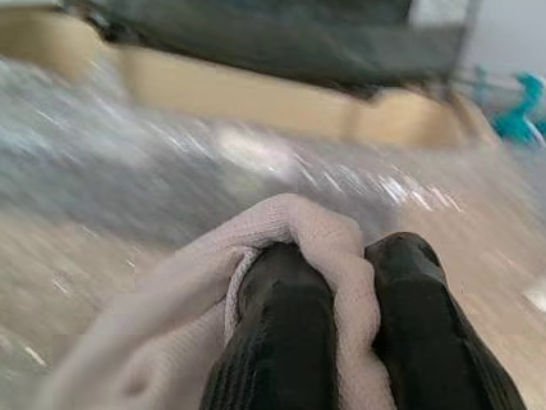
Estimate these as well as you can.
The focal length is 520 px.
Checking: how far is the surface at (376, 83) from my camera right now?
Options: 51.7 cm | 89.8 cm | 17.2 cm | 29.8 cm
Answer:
51.7 cm
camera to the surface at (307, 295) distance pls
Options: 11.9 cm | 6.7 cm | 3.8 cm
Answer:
6.7 cm
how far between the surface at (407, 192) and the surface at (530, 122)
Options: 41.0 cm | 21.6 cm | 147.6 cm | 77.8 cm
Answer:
41.0 cm
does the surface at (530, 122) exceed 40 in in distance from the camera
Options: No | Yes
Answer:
No
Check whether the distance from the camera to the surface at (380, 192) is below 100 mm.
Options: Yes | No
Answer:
No
